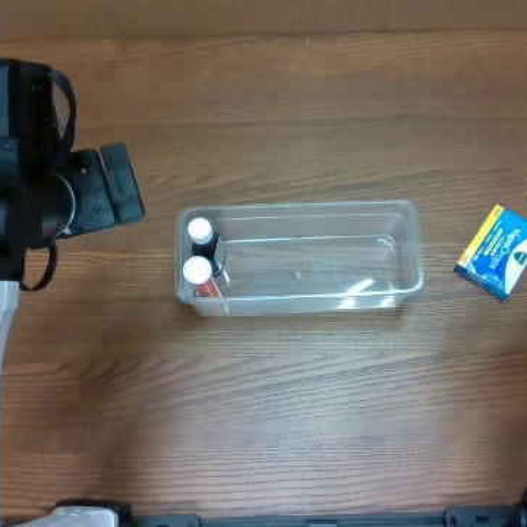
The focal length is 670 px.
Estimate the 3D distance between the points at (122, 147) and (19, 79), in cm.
14.5
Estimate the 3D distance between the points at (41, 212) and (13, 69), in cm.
9.3
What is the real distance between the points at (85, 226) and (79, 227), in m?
0.005
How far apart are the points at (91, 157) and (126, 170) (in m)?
0.034
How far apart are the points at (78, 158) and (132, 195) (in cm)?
5.4
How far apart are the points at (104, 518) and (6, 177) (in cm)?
39.7
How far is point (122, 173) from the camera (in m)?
0.569
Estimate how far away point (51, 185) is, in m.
0.487
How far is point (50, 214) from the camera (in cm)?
46.7
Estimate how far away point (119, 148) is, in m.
0.573
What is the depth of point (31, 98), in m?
0.441
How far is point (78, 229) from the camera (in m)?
0.554
